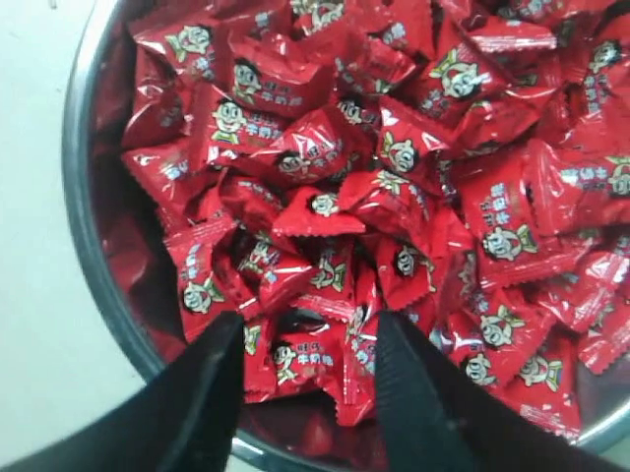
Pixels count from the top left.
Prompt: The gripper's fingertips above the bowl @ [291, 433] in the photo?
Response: yes

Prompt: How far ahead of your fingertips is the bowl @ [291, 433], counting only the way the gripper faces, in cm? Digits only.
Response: 2.9

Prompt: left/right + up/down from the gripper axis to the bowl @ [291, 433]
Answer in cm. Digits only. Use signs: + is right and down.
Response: (-0.7, 5.6)

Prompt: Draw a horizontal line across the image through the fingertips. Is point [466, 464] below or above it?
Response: below

